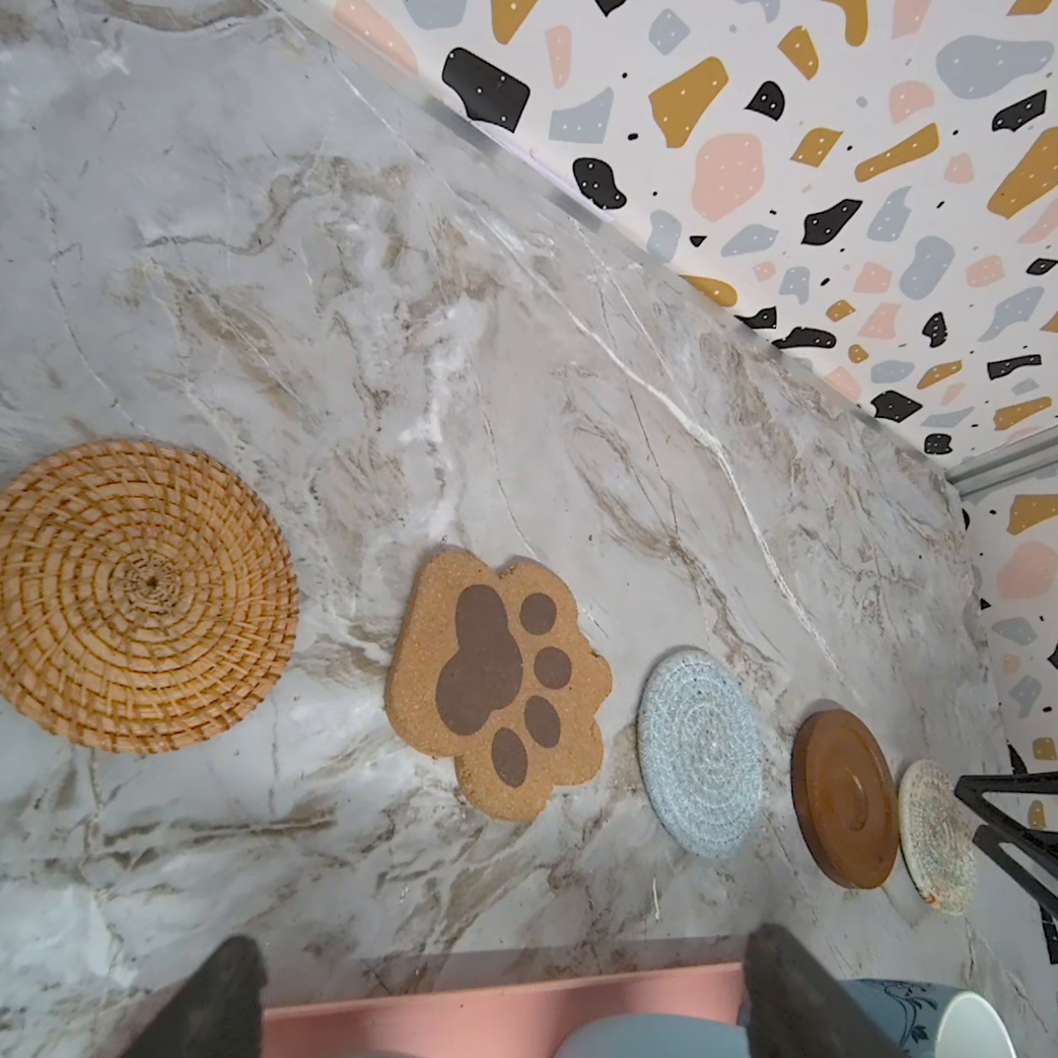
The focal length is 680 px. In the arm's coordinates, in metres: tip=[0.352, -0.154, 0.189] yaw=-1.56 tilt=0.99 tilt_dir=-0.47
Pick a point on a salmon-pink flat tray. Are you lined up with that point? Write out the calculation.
Salmon-pink flat tray: pixel (489, 1027)
Where the gripper would land if it went straight down: (183, 919)
Gap right in the picture ≈ 0.123 m
Gap up in the picture ≈ -0.041 m
Picture right, in the arm's axes = (cos(yaw), sin(yaw)) = (cos(-1.56), sin(-1.56)) = (0.011, -1.000)
Picture up, in the arm's axes = (-sin(yaw), cos(yaw)) = (1.000, 0.011)
Move = gap right × picture right + gap up × picture up = 0.123 × (0.011, -1.000) + (-0.041) × (1.000, 0.011) = (-0.040, -0.123) m
Target = tip + move = (0.352, -0.154) + (-0.040, -0.123) = (0.312, -0.277) m
Length of the move = √((-0.040)² + (-0.123)²) = 0.129 m
Lined up (within 0.02 m)? 0.129 ≥ 0.02, so no
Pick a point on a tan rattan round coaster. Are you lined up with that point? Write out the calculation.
Tan rattan round coaster: pixel (129, 592)
Where the gripper would land if it went straight down: (183, 919)
Gap right in the picture ≈ -0.035 m
Gap up in the picture ≈ 0.099 m
Picture right, in the arm's axes = (cos(yaw), sin(yaw)) = (cos(-1.56), sin(-1.56)) = (0.011, -1.000)
Picture up, in the arm's axes = (-sin(yaw), cos(yaw)) = (1.000, 0.011)
Move = gap right × picture right + gap up × picture up = -0.035 × (0.011, -1.000) + 0.099 × (1.000, 0.011) = (0.099, 0.036) m
Target = tip + move = (0.352, -0.154) + (0.099, 0.036) = (0.451, -0.118) m
Length of the move = √(0.099² + 0.036²) = 0.105 m
Lined up (within 0.02 m)? 0.105 ≥ 0.02, so no
